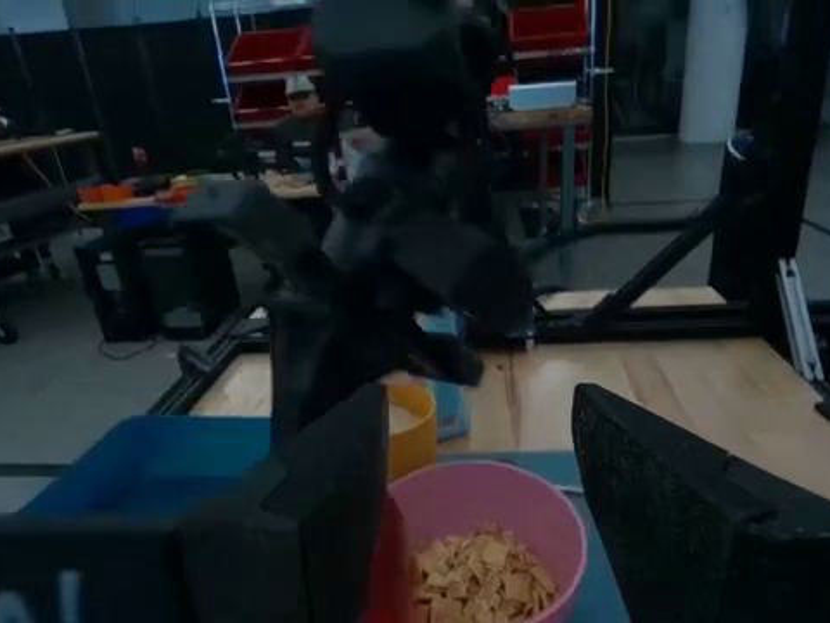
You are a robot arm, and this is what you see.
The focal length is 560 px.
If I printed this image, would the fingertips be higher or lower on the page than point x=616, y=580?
higher

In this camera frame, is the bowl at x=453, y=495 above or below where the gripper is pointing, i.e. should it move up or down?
down

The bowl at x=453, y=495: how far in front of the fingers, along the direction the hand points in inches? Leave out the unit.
10.3

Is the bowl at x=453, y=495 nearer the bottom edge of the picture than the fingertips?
yes

